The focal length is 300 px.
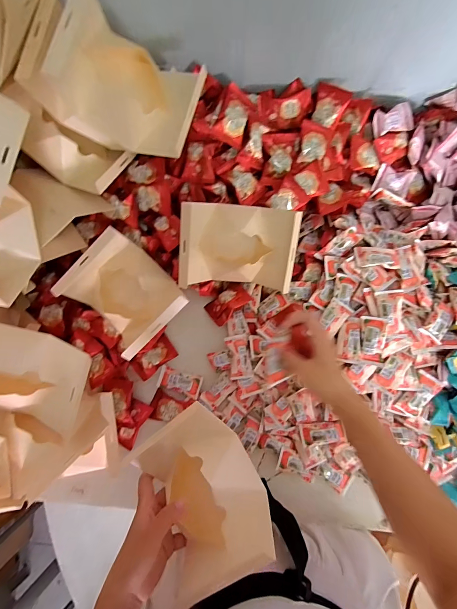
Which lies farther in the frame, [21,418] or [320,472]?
[320,472]

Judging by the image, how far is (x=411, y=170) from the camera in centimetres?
49.6

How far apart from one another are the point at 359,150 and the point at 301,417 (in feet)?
1.450

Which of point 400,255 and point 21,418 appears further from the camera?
point 400,255

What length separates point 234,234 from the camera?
494mm

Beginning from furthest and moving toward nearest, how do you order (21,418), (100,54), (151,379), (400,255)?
(151,379) → (400,255) → (21,418) → (100,54)

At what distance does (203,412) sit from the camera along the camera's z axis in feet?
1.240

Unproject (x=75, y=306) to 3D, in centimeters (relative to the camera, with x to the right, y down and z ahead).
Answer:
(-26.3, 0.3, 52.0)

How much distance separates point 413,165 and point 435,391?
36.7 cm

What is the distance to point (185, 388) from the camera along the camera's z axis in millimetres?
522

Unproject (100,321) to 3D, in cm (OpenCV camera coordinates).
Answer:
(-21.7, 2.9, 51.2)

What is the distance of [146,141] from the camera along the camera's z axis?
418 millimetres

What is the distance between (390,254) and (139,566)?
521 millimetres

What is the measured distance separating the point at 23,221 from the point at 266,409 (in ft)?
1.459

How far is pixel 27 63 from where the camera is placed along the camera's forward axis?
0.353 m

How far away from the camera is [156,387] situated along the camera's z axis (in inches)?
20.86

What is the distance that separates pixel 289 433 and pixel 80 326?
15.73 inches

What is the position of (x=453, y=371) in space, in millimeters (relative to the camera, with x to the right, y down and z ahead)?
(358, 106, 479)

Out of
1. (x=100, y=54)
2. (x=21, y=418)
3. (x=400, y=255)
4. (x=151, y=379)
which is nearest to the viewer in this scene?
(x=100, y=54)

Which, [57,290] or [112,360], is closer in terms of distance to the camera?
[57,290]

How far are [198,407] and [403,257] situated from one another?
15.18 inches

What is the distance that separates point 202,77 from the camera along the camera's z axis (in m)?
0.398

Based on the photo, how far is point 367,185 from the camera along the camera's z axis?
1.689 ft
